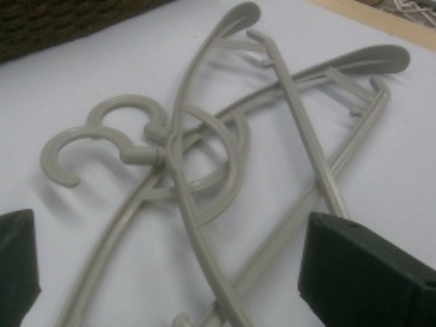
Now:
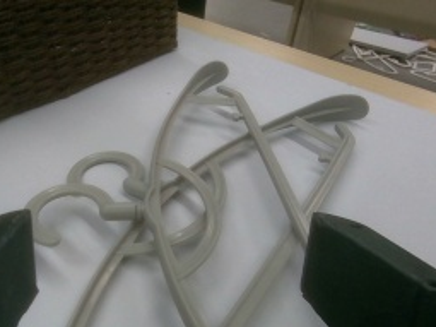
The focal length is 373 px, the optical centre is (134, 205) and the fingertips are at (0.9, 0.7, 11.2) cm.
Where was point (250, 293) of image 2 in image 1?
[269, 243]
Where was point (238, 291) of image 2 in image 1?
[256, 241]
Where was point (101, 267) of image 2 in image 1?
[119, 212]
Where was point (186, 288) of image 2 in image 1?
[205, 235]
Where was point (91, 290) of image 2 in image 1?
[108, 234]
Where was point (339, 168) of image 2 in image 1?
[370, 124]
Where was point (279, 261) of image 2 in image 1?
[301, 212]
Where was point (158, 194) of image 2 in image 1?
[180, 140]
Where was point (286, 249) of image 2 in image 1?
[309, 202]
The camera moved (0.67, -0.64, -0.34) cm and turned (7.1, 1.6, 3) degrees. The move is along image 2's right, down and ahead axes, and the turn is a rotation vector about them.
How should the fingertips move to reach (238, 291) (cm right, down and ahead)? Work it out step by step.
Match in image 1: (256, 241)
Lens distortion: small
Without the rotation = (256, 241) rotated by (-7.1, -1.6, -3) degrees = (250, 282)
Parallax in x = 250 − 238 = 12 px
Pixels from centre = 250 − 134 = 116 px
Depth = (focal length × move right − pixels from centre × move ahead) ÷ parallax = (373 × 0.67 − 116 × (-0.34)) ÷ 12 = (249.91 − (-39.44)) ÷ 12 = 289.35 ÷ 12 = 24.1 cm
Right of the camera = (x − centre x) × depth ÷ focal length = (238 − 134) × 24.1 ÷ 373 = 6.7 cm
Down from the camera = (y − centre y) × depth ÷ focal length = (291 − 205) × 24.1 ÷ 373 = 5.6 cm
From the fingertips = (right, down, depth) − fingertips = (6.7, 5.6, 24.1) − (0.9, 0.7, 11.2) = (5.8, 4.9, 12.9) cm
Would closing now pinch that exact spot? no
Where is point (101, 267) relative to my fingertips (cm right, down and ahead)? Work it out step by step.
Match in image 1: (119, 212)
Lens distortion: small
Without the rotation = (119, 212) rotated by (-7.1, -1.6, -3) degrees = (110, 260)
Parallax in x = 110 − 101 = 9 px, too small to triangulate
Depth by eye ≈ 23.9 cm
Right of the camera = (x − centre x) × depth ÷ focal length = (101 − 134) × 23.9 ÷ 373 = -2.1 cm
Down from the camera = (y − centre y) × depth ÷ focal length = (267 − 205) × 23.9 ÷ 373 = 4.0 cm
From the fingertips = (right, down, depth) − fingertips = (-2.1, 4.0, 23.9) − (0.9, 0.7, 11.2) = (-3.0, 3.3, 12.7) cm
Would closing now pinch that exact spot? no
